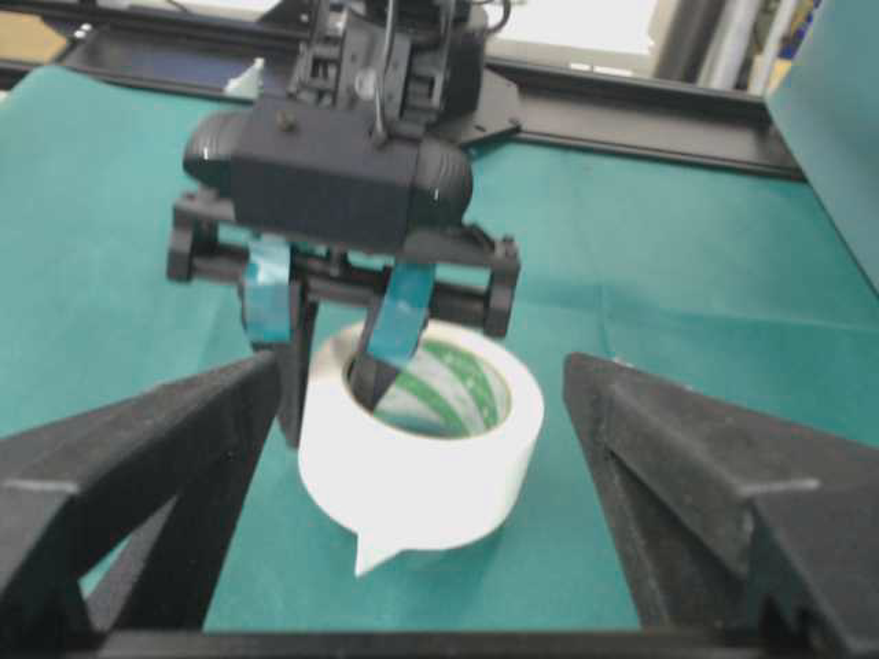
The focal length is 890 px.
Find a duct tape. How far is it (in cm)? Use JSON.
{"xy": [419, 460], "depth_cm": 33.7}
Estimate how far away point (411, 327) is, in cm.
33.8
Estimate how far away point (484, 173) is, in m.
0.732
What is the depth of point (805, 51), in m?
0.818
